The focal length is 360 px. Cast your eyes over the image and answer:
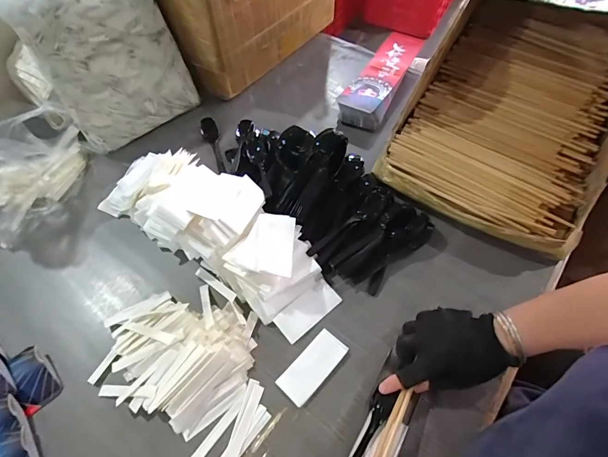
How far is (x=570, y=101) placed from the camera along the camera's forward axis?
23.79 inches

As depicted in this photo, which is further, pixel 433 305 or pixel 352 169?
pixel 352 169

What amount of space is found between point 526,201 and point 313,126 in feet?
1.310

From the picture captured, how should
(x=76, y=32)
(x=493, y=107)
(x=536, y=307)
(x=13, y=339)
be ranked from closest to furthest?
(x=536, y=307), (x=13, y=339), (x=76, y=32), (x=493, y=107)

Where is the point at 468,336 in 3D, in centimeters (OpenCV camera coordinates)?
(19.8, 13.0, 43.7)

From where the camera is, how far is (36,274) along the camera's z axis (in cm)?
56.2

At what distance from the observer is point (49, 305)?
21.26 inches

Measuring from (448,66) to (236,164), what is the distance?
42.8 cm

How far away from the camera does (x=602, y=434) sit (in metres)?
0.224

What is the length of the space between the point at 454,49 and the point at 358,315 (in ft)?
1.673

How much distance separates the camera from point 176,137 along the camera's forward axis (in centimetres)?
71.5

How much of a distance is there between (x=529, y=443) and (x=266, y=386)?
0.962 ft

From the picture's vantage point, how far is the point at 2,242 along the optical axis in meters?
0.581

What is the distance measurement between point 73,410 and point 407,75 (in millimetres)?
833

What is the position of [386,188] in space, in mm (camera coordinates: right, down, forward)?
(138, -67, 606)

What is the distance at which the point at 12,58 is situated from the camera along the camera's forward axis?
661mm

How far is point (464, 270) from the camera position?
0.545 m

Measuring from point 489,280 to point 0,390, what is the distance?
66.3cm

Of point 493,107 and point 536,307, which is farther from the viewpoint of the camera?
point 493,107

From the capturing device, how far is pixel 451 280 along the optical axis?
1.760ft

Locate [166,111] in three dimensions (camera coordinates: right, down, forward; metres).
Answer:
(-0.271, -0.230, 0.715)

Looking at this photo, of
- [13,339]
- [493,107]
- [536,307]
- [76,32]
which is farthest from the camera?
[493,107]
